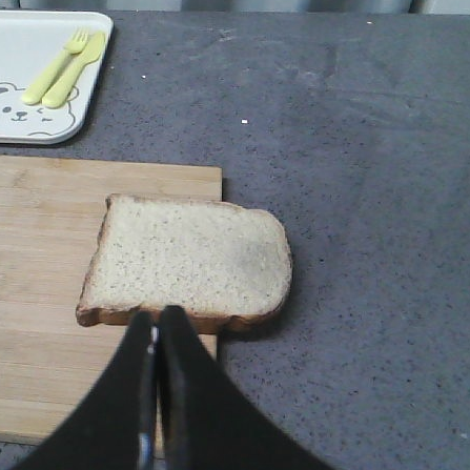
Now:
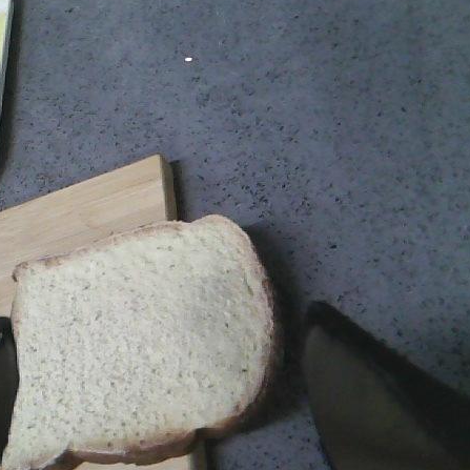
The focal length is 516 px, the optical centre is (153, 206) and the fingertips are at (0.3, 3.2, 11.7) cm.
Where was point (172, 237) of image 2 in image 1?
[232, 213]
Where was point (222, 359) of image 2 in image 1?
[255, 285]
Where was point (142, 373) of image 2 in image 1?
[200, 279]
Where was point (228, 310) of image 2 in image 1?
[264, 262]
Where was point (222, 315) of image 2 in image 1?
[259, 264]
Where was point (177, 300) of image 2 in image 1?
[230, 247]
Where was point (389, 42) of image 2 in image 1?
[379, 164]
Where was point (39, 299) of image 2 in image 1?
[127, 218]
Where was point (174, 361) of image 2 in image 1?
[223, 278]
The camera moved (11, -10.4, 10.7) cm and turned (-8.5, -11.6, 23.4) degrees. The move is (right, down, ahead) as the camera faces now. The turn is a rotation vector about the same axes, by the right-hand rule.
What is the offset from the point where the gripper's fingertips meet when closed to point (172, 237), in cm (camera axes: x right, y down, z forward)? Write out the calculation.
Same point in image 1: (232, 213)
Lens distortion: small
Corrected for the turn = (232, 213) rotated by (8.5, 11.6, -23.4) degrees = (323, 80)
Parallax in y = 80 - 237 = -157 px
Pixels from centre = 80 - 206 = -126 px
Depth = (focal length * move down - pixels from centre * move ahead) / parallax = (516 * (-10.4) - (-126) * 10.7) / (-157) = (-5366.4 - (-1348.2)) / (-157) = -4018.2 / (-157) = 25.6 cm
Right of the camera = (x - centre x) * depth / focal length = (172 - 153) * 25.6 / 516 = 0.9 cm
Down from the camera = (y - centre y) * depth / focal length = (237 - 206) * 25.6 / 516 = 1.5 cm
From the fingertips = (right, down, depth) - fingertips = (0.9, 1.5, 25.6) - (0.3, 3.2, 11.7) = (0.6, -1.7, 13.9) cm
Between the fingers? no
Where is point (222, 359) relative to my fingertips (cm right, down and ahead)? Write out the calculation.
Same point in image 1: (255, 285)
Lens distortion: small
Corrected for the turn = (255, 285) rotated by (8.5, 11.6, -23.4) degrees = (375, 141)
Parallax in y = 141 - 359 = -218 px
Pixels from centre = 141 - 206 = -65 px
Depth = (focal length * move down - pixels from centre * move ahead) / parallax = (516 * (-10.4) - (-65) * 10.7) / (-218) = (-5366.4 - (-695.5)) / (-218) = -4670.9 / (-218) = 21.4 cm
Right of the camera = (x - centre x) * depth / focal length = (222 - 153) * 21.4 / 516 = 2.9 cm
Down from the camera = (y - centre y) * depth / focal length = (359 - 206) * 21.4 / 516 = 6.3 cm
From the fingertips = (right, down, depth) - fingertips = (2.9, 6.3, 21.4) - (0.3, 3.2, 11.7) = (2.6, 3.1, 9.7) cm
Between the fingers? no
